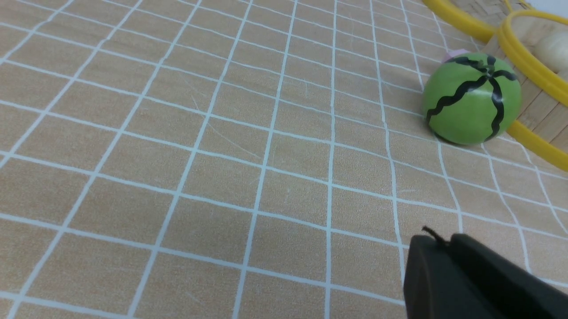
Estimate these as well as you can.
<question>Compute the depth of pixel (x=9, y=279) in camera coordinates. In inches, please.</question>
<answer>~7 inches</answer>
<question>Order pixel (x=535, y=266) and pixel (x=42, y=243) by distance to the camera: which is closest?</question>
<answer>pixel (x=42, y=243)</answer>
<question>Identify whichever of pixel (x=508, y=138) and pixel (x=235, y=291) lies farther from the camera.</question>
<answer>pixel (x=508, y=138)</answer>
